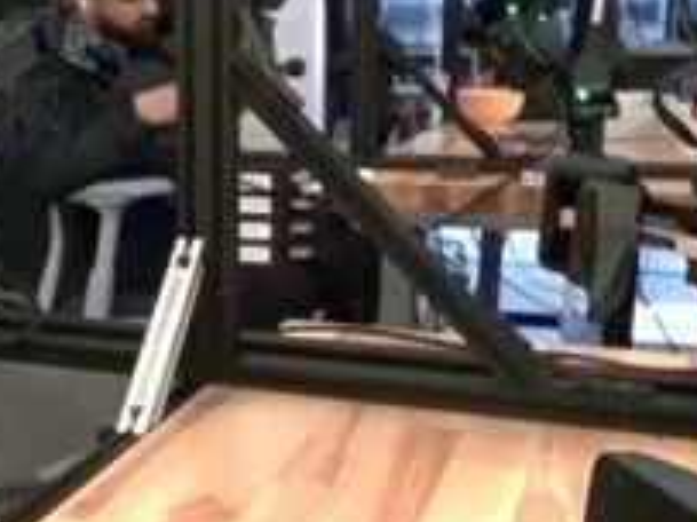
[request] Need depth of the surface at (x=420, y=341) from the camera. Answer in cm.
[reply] 89.0 centimetres
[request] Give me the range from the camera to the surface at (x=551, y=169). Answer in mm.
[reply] 611 millimetres
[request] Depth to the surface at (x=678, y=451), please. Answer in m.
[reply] 0.712 metres
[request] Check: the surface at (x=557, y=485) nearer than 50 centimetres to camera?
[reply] nope
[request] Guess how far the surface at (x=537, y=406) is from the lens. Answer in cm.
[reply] 75.4 centimetres
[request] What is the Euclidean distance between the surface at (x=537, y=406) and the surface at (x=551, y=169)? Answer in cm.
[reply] 20.1 centimetres
